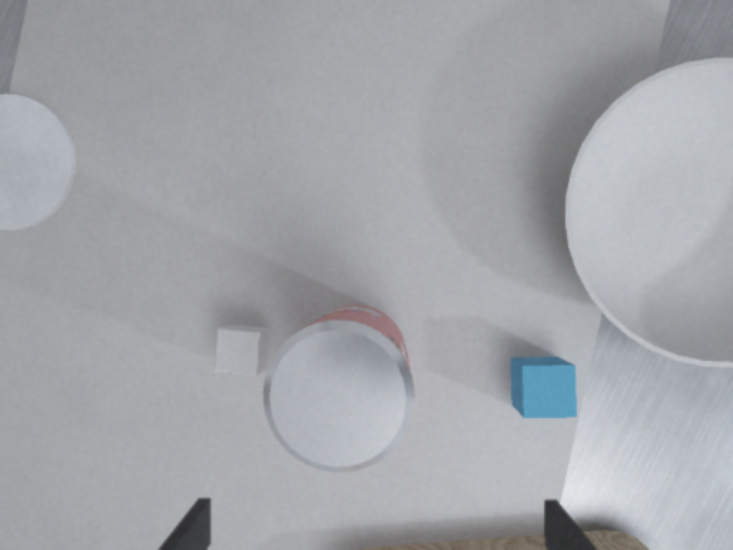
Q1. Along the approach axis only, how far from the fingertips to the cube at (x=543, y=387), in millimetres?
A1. 189 millimetres ahead.

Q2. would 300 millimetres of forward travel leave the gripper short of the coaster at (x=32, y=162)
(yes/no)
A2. no

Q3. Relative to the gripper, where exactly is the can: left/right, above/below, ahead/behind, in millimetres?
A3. Roughly 15 millimetres to the left, 6 millimetres up and 102 millimetres forward.

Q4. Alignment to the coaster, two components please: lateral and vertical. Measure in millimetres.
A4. 233 millimetres to the left and 131 millimetres up to line up with the coaster.

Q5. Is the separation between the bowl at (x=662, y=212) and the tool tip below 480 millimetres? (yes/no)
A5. yes

